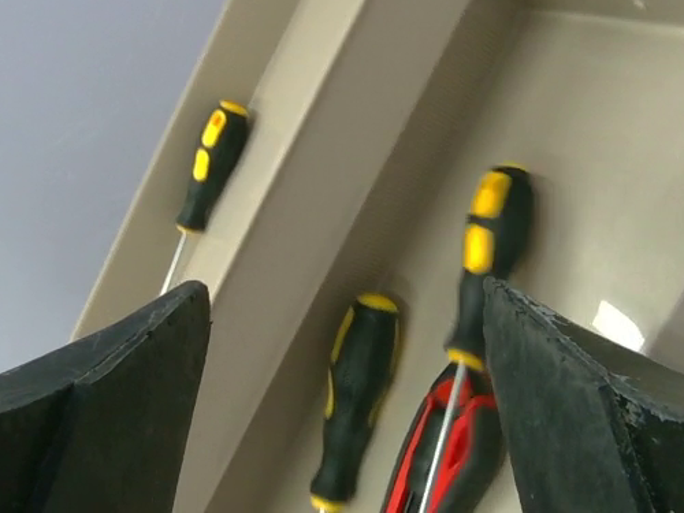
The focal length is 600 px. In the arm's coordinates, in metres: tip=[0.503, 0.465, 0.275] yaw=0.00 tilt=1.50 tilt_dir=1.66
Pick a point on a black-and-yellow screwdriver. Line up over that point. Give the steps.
Black-and-yellow screwdriver: at (498, 231)
Spot straight below the gripper: (594, 393)
Gap right in the picture ≈ -0.014 m
Gap up in the picture ≈ 0.066 m
Picture right, in the arm's axes = (cos(yaw), sin(yaw)) = (cos(0.00), sin(0.00)) = (1.000, 0.000)
Picture up, in the arm's axes = (-sin(yaw), cos(yaw)) = (0.000, 1.000)
Move = gap right * picture right + gap up * picture up = -0.014 * (1.000, 0.000) + 0.066 * (0.000, 1.000) = (-0.014, 0.066) m
Goal = tip + move = (0.503, 0.465) + (-0.014, 0.066) = (0.489, 0.531) m
Distance to move = sqrt((-0.014)^2 + 0.066^2) = 0.067 m
Already lined up (within 0.02 m)? 0.067 >= 0.02, so no
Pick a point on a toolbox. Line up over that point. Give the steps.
Toolbox: at (430, 54)
Spot straight below the gripper: (594, 393)
Gap right in the picture ≈ 0.003 m
Gap up in the picture ≈ 0.122 m
Picture right, in the arm's axes = (cos(yaw), sin(yaw)) = (cos(0.00), sin(0.00)) = (1.000, 0.000)
Picture up, in the arm's axes = (-sin(yaw), cos(yaw)) = (0.000, 1.000)
Move = gap right * picture right + gap up * picture up = 0.003 * (1.000, 0.000) + 0.122 * (0.000, 1.000) = (0.003, 0.122) m
Goal = tip + move = (0.503, 0.465) + (0.003, 0.122) = (0.506, 0.587) m
Distance to move = sqrt(0.003^2 + 0.122^2) = 0.122 m
Already lined up (within 0.02 m)? 0.122 >= 0.02, so no
